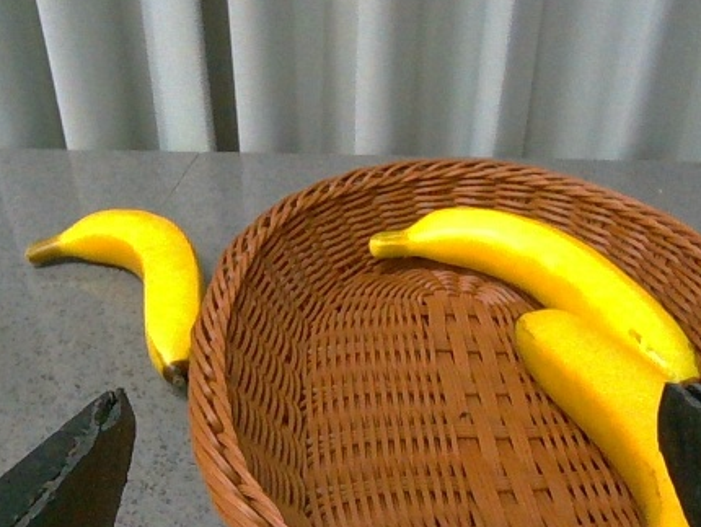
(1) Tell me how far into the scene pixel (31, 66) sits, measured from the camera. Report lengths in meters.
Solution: 0.628 m
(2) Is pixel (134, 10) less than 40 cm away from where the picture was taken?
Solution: nope
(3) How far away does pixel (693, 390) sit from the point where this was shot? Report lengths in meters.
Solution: 0.095 m
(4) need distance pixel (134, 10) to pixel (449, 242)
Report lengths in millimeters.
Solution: 417 mm
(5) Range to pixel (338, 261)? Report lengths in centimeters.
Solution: 40.0 cm
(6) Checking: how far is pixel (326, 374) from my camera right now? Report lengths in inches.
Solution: 12.9 in
